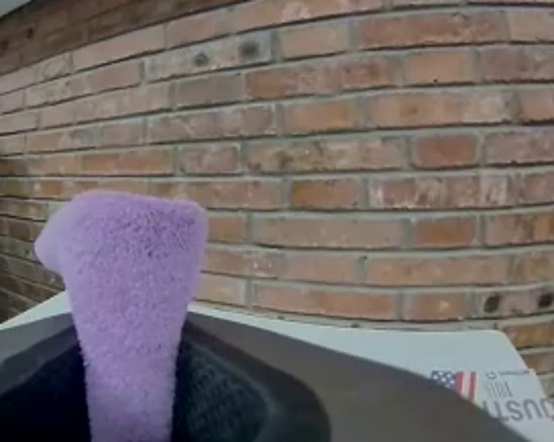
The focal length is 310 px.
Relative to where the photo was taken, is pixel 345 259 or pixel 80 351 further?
pixel 345 259

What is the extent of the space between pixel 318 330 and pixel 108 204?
0.516m

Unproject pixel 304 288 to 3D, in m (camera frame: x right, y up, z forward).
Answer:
(0.048, -0.111, 0.552)

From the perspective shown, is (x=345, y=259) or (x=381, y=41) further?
(x=345, y=259)

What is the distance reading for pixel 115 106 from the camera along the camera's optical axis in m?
0.513

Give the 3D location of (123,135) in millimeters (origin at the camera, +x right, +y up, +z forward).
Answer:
(-286, 163, 524)

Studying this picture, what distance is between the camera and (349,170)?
49.9 centimetres

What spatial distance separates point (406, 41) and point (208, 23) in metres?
0.318

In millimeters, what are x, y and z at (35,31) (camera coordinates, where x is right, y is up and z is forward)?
(-540, 456, 482)

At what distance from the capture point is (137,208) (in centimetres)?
7.7

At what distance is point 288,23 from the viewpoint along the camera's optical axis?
451mm

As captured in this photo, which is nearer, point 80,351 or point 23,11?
point 80,351

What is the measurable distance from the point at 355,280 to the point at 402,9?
41.7cm

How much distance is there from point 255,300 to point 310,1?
0.505 meters

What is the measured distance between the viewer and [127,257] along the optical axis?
0.073 m

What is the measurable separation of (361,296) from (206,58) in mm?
470

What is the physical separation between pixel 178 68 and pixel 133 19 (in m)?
0.148

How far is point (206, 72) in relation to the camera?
481 mm

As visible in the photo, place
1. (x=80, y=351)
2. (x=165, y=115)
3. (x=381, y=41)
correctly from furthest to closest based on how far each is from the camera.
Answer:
(x=165, y=115), (x=381, y=41), (x=80, y=351)

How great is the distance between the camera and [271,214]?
0.529 metres

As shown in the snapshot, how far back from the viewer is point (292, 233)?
0.532 metres

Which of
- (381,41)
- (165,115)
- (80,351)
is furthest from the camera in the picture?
(165,115)

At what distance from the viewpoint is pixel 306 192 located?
514mm
